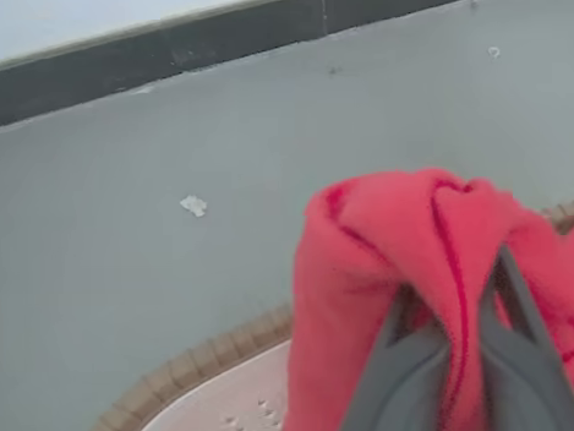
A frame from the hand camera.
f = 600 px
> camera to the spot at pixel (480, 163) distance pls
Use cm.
The camera is 37.9 centimetres from the spot at pixel (480, 163).
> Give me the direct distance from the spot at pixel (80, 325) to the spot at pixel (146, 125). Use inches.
Estimated: 5.1 inches.
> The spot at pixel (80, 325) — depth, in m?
Roughly 0.369 metres from the viewpoint.
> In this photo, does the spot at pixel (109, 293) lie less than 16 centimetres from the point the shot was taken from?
nope
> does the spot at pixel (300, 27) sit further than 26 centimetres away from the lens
yep
